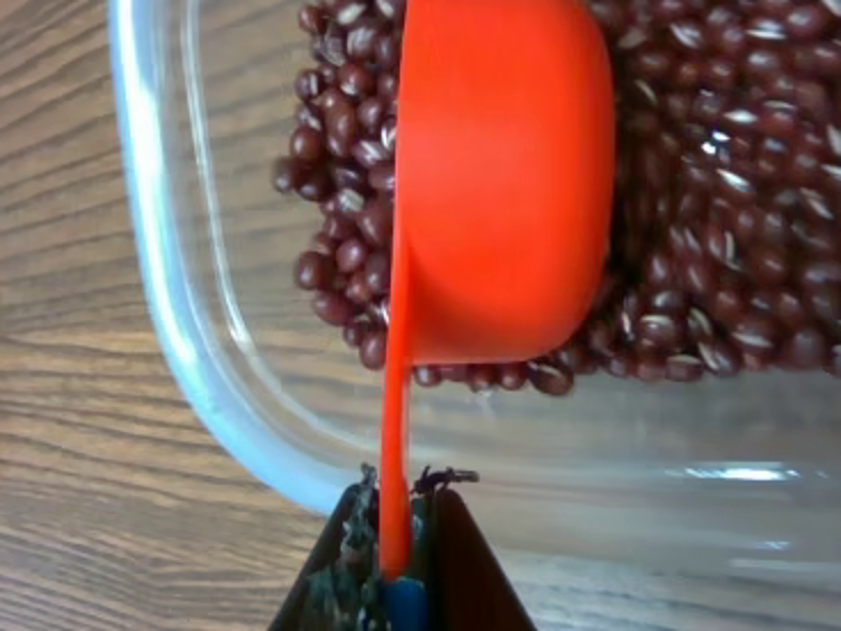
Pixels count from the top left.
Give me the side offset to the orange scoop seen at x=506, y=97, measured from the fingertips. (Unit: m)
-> Right by 0.011 m.
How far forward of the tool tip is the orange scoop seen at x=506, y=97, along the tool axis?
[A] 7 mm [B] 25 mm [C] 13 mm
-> B
